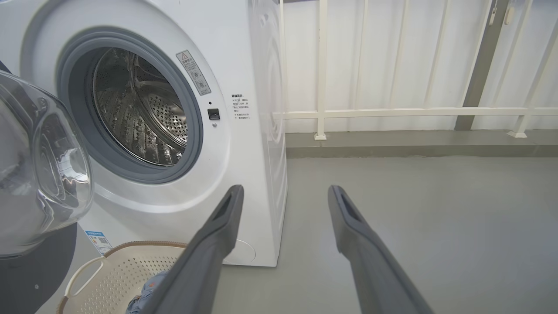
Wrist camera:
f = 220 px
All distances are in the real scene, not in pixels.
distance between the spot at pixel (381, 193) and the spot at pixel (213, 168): 692 mm.
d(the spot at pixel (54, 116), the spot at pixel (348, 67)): 1099 mm.
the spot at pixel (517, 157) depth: 1008 mm.
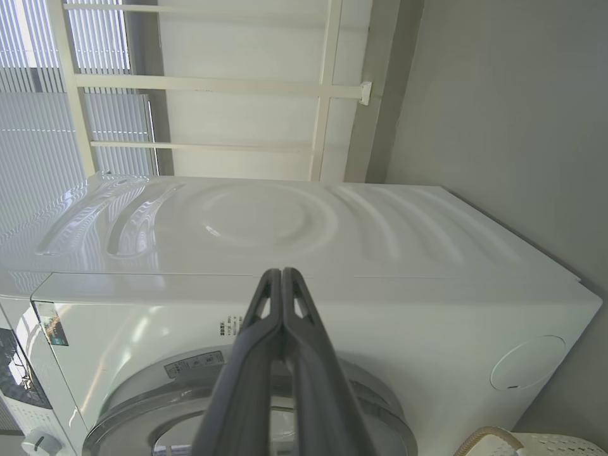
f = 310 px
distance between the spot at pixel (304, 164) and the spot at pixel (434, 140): 420 mm.
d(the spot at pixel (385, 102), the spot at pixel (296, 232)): 636 mm.
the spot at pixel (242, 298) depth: 315 mm.
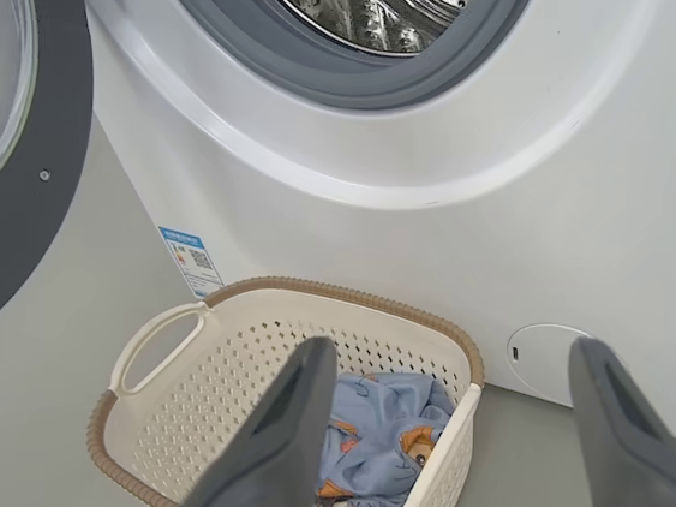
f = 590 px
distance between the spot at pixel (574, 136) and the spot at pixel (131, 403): 389 mm.
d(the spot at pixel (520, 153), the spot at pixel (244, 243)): 313 mm.
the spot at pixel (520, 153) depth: 376 mm.
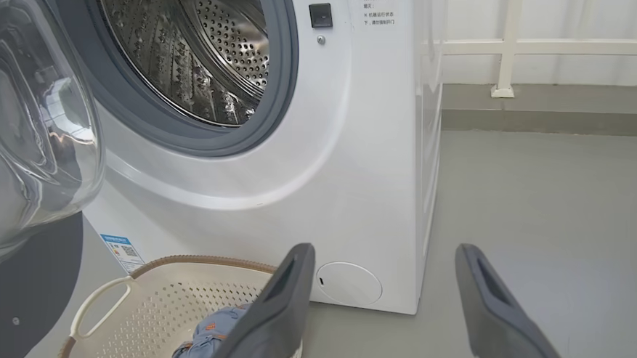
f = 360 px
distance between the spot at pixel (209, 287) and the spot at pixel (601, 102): 1111 mm.
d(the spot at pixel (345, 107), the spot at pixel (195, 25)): 421 mm.
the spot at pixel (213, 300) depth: 595 mm.
